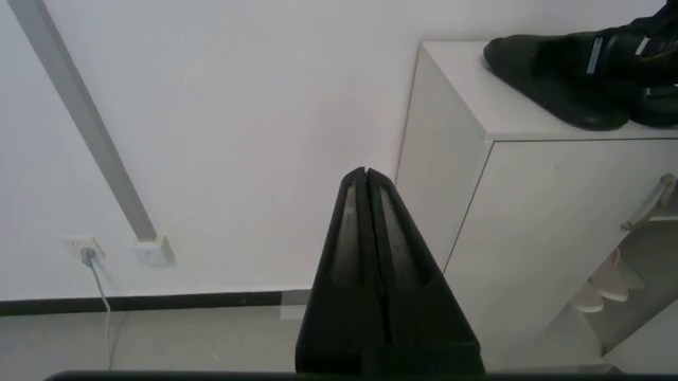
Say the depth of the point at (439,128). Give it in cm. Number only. 52
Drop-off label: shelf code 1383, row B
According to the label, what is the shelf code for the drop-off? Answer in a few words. Shelf code 1383
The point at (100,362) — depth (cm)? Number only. 99
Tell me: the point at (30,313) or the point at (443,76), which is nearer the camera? point at (443,76)
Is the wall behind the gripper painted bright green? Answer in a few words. No, it's white
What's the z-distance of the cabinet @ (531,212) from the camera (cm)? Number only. 45
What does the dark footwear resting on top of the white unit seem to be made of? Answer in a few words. Black rubber or leather
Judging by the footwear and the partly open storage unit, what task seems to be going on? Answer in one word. Tidying
